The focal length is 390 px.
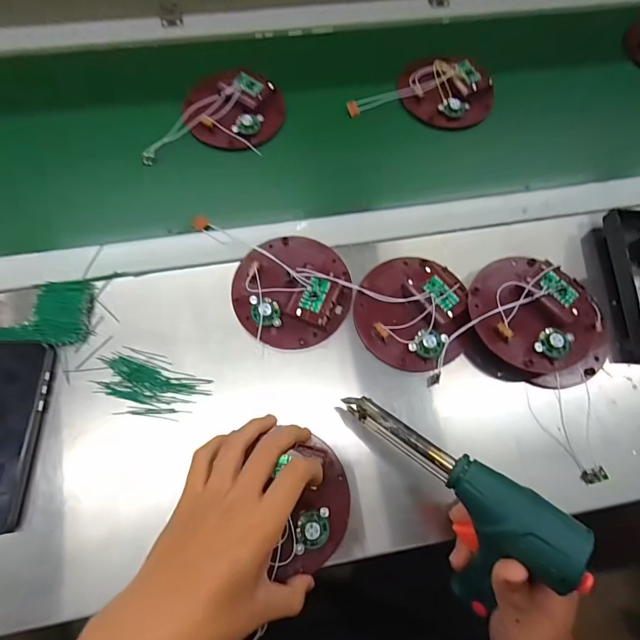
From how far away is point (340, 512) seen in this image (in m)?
0.342

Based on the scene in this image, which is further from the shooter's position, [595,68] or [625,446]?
[595,68]

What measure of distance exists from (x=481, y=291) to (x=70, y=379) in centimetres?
41.2

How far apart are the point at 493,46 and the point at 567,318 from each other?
97.0 centimetres

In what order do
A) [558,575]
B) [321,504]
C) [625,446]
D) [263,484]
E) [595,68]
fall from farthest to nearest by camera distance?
1. [595,68]
2. [625,446]
3. [321,504]
4. [263,484]
5. [558,575]

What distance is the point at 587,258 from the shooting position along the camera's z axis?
1.537 feet

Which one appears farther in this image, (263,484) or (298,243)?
(298,243)

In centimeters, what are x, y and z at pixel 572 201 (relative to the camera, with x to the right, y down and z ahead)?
(30.2, -14.2, 46.7)

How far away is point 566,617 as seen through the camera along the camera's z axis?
25.8cm

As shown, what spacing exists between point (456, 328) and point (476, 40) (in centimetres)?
100.9

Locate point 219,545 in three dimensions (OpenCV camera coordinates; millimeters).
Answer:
(-64, 144, 249)

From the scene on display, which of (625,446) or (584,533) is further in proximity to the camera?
(625,446)

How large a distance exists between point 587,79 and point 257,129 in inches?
36.23

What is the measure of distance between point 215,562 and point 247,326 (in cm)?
20.9

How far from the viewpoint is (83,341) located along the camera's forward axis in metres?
0.387

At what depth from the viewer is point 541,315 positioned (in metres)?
0.379

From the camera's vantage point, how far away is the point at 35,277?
44.4 centimetres

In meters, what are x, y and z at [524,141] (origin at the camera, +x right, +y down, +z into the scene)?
(0.586, -0.513, 1.119)

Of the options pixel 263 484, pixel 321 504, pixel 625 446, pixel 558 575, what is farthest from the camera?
pixel 625 446

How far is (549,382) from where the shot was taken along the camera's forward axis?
14.71 inches

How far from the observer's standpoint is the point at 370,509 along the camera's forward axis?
28.06 inches

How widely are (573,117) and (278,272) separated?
103.2cm

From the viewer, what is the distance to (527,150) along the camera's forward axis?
112.4 cm
